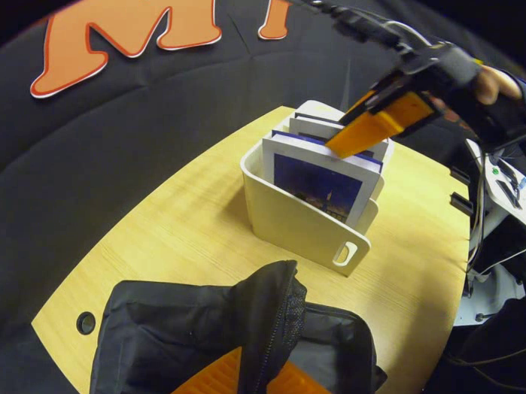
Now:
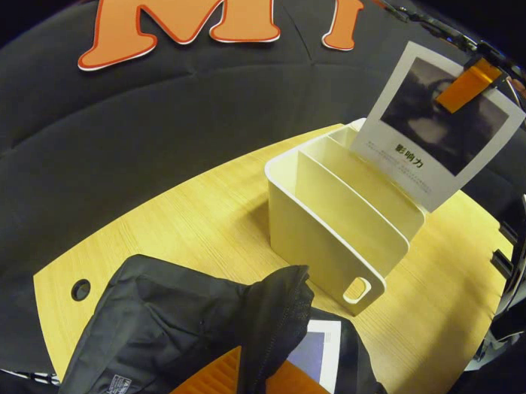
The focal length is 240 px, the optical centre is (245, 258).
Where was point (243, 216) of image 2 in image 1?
[220, 213]
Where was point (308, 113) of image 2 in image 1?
[250, 103]
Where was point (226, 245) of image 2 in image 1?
[211, 242]
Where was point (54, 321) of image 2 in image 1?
[70, 359]
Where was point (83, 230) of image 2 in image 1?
[68, 262]
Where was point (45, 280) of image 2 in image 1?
[45, 323]
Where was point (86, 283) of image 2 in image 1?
[88, 315]
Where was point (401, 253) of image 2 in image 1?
[374, 213]
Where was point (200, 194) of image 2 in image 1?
[171, 200]
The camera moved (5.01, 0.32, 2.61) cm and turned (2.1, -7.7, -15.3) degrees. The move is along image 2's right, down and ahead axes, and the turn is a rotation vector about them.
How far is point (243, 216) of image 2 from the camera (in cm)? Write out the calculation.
In image 1: (220, 213)
Lens distortion: too large to triangulate
Depth by eye ≈ 53.1 cm
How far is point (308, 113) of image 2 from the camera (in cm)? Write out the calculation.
In image 1: (250, 103)
Lens distortion: too large to triangulate
Depth by eye ≈ 59.5 cm
